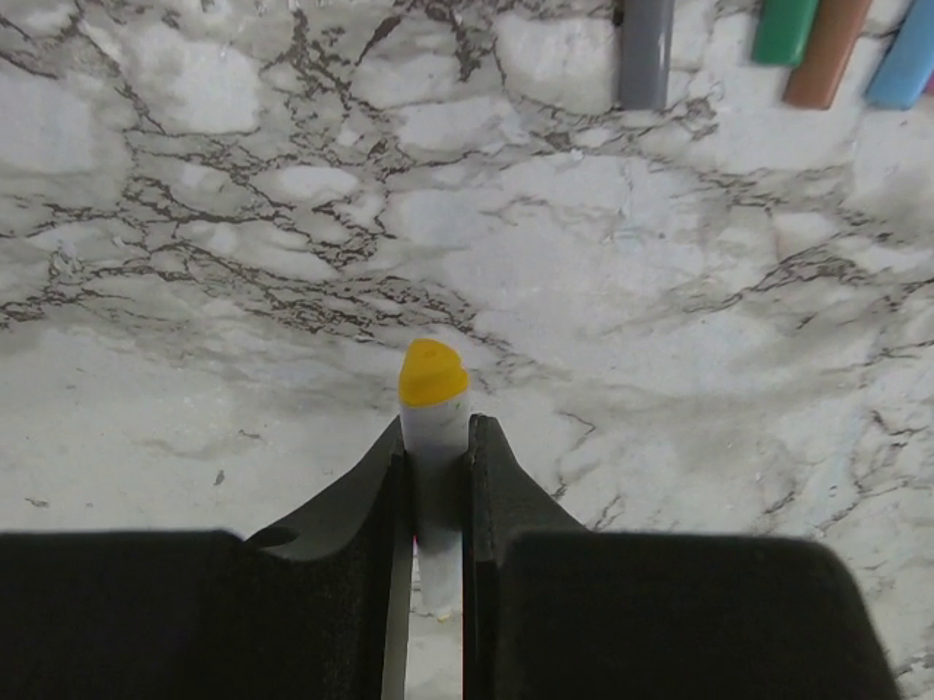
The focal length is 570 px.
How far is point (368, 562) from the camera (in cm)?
7.0
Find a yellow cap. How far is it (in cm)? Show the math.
Position in the image: (432, 378)
Edge pixels: (400, 372), (466, 372)
Span in pixels = 466 - 400 = 66 px
Actual span ~ 1.2 cm
Distance from the camera = focal length * actual span / span in pixels = 570 * 1.2 / 66 = 10.4 cm
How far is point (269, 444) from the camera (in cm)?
18.5
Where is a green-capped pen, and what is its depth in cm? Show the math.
Position in the image: (780, 40)
Edge pixels: (759, 24), (807, 37)
Span in pixels = sqrt((807 - 759)**2 + (37 - 24)**2) = 50 px
Actual span ~ 1.3 cm
Distance from the camera = focal length * actual span / span in pixels = 570 * 1.3 / 50 = 14.8 cm
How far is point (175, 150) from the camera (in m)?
0.14
